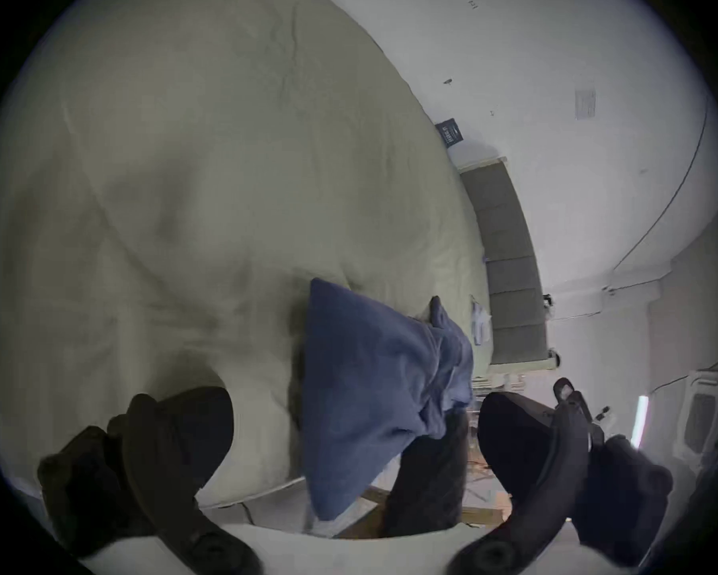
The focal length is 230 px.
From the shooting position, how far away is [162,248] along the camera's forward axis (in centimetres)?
7.8

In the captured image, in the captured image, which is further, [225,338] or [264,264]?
[264,264]

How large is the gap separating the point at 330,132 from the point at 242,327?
0.650 ft

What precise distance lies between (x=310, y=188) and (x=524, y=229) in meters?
1.16

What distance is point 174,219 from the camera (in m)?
0.08

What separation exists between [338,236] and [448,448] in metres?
0.44

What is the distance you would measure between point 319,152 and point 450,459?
0.53 meters

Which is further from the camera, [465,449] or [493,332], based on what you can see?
[493,332]

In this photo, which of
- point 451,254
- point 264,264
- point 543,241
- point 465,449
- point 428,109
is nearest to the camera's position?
point 264,264

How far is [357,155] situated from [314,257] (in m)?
0.15

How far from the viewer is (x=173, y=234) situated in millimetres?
82

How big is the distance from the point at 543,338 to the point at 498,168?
98.0cm

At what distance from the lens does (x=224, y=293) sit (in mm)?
105

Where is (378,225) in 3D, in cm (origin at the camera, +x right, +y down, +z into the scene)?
(2.2, -6.8, 24.4)

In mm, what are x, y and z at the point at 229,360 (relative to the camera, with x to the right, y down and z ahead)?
(-68, 39, 103)

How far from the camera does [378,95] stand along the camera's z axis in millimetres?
331

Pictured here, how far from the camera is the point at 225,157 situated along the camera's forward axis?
0.11 metres

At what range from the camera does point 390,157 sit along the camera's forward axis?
1.011ft

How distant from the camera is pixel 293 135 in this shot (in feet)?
0.50

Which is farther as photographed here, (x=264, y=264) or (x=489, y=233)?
(x=489, y=233)

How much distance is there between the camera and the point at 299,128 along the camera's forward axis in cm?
15.7

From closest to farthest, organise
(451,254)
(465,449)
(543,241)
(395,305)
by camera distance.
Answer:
(395,305), (465,449), (451,254), (543,241)

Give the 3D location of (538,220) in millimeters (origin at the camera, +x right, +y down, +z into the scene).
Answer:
(1715, -640, 1651)
